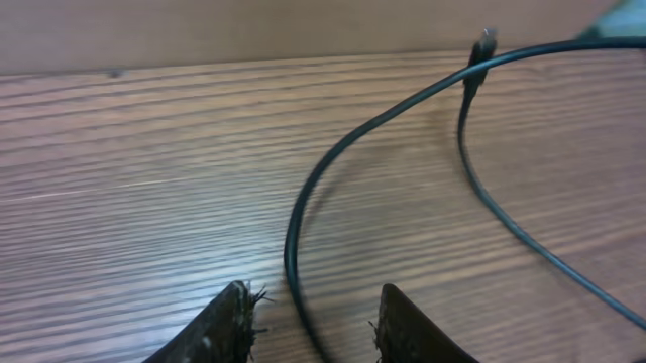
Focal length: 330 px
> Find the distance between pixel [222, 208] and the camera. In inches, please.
about 7.5 inches
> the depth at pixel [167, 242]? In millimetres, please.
about 179 millimetres
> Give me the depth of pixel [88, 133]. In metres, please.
about 0.195 metres
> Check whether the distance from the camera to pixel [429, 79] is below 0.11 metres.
no
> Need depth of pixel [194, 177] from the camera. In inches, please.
about 7.6 inches
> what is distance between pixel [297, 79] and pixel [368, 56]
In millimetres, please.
about 60 millimetres
